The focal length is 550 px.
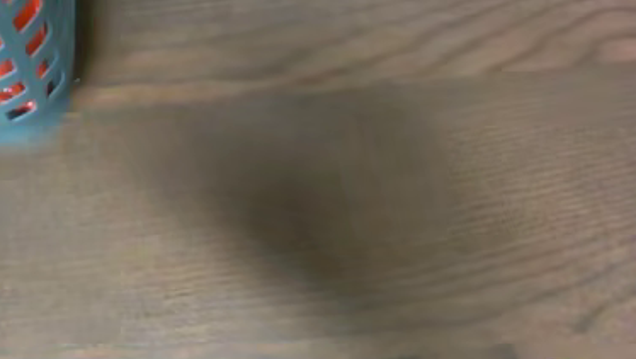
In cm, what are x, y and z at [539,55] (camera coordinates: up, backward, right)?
(8.7, -42.7, 15.4)

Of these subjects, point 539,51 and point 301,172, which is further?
point 539,51

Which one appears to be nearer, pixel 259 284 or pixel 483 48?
pixel 259 284

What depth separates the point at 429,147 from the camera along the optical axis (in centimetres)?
38.6

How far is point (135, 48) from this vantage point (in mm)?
381

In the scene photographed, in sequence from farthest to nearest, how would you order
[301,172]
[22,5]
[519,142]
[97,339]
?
[519,142] → [301,172] → [97,339] → [22,5]

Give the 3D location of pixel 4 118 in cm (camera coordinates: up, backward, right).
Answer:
(3.6, -29.5, -18.0)

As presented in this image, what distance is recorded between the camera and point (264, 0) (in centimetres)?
41.2

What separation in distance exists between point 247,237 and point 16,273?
0.473 ft

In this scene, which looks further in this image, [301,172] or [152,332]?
[301,172]

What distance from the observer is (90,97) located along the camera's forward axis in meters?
0.362

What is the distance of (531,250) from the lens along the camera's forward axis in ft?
1.208

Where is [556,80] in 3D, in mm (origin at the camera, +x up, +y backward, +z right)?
(68, -421, 163)

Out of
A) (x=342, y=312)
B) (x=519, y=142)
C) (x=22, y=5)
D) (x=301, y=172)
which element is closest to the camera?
(x=22, y=5)

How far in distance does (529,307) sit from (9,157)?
0.341 metres

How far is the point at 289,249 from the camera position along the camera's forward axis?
343 millimetres

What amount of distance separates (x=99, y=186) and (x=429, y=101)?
23.0 cm

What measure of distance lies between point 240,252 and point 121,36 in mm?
180

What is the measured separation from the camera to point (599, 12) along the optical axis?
17.70 inches

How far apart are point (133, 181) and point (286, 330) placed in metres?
0.135

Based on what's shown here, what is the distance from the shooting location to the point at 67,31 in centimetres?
31.6

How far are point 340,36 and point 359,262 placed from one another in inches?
6.52

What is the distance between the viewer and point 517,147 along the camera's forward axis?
39.6cm
